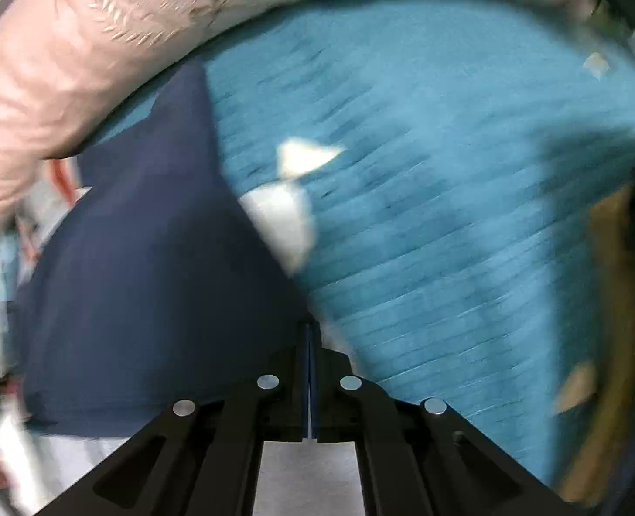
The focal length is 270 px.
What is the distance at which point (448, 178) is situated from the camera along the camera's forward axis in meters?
0.125

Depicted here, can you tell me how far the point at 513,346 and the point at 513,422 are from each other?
0.154ft

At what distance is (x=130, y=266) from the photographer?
0.143 meters

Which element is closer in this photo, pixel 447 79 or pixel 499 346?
pixel 499 346

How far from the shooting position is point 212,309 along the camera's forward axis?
0.136 meters

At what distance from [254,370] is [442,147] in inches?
6.18

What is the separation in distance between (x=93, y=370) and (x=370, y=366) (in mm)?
194

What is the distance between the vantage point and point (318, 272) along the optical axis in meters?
0.132

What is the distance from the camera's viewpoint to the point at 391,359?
117 mm

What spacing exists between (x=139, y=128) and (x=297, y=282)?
0.172 metres

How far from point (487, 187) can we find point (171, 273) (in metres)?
0.183

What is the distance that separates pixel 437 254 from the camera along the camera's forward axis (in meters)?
0.121

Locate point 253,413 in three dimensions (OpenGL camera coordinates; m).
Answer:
(-0.017, -0.043, -0.063)

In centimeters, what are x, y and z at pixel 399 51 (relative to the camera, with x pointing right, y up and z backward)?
(5.8, 14.3, -13.9)

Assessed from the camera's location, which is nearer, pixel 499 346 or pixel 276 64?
pixel 499 346

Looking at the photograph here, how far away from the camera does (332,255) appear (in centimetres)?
13.2

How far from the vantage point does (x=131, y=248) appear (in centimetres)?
14.5

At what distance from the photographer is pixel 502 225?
116 millimetres

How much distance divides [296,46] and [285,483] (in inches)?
11.07

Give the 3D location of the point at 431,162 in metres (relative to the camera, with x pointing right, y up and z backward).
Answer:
(0.061, 0.051, -0.128)
